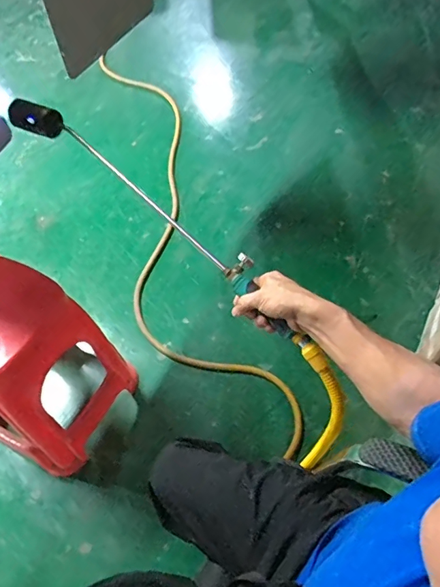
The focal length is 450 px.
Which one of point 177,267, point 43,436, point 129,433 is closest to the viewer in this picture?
point 43,436

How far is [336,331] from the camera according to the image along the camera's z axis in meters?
0.58

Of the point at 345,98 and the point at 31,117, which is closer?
the point at 31,117

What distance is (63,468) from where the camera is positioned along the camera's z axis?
44.20 inches

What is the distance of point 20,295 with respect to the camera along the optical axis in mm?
945

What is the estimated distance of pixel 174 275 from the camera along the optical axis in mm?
1520

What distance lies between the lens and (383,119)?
1.92 meters

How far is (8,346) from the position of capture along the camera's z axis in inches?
36.01

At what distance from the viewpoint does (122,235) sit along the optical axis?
64.32 inches

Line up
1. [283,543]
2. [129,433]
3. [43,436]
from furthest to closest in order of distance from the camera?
[129,433]
[43,436]
[283,543]

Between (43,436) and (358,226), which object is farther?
(358,226)

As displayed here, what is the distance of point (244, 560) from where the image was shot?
59.8 cm

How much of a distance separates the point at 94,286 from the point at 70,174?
53.6 centimetres

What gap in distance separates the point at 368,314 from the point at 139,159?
3.971 ft

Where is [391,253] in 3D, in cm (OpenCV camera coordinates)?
(53.9, -12.0, 148.5)

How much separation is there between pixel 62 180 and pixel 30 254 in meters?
0.36

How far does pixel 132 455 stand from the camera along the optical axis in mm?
1203

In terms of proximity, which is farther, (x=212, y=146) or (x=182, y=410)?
(x=212, y=146)

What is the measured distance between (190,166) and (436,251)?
3.158ft

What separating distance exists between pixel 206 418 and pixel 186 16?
224.2cm

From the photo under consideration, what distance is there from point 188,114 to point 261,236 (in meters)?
0.83

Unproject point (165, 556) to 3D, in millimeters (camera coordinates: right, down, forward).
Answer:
(-132, 641, 1033)

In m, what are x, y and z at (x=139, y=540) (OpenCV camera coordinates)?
(-0.199, 0.610, 1.047)
